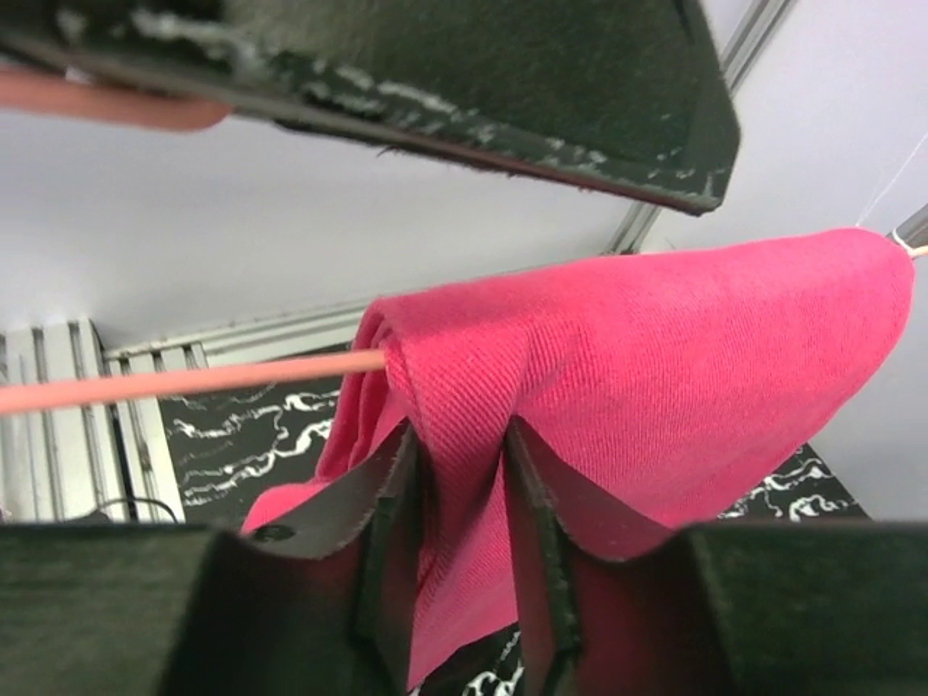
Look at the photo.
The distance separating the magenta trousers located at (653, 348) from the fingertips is 5.5 centimeters.
